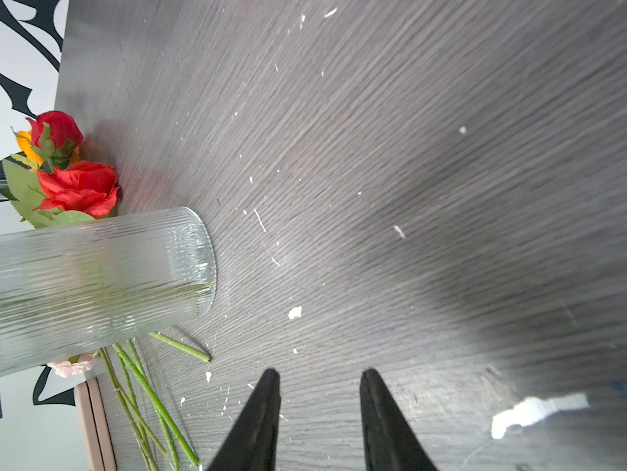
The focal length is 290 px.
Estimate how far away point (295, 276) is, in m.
0.162
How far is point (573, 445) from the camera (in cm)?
8.8
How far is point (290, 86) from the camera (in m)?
0.147
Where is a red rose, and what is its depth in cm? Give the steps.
Location: (81, 189)
Opposite edges: (73, 210), (80, 161)
Size in the image = sqrt((80 - 73)^2 + (210 - 161)^2) = 49 px
Real size: about 5.5 cm
Distance from the camera = focal length * real size / size in the image = 290 * 5.5 / 49 = 32.6 cm
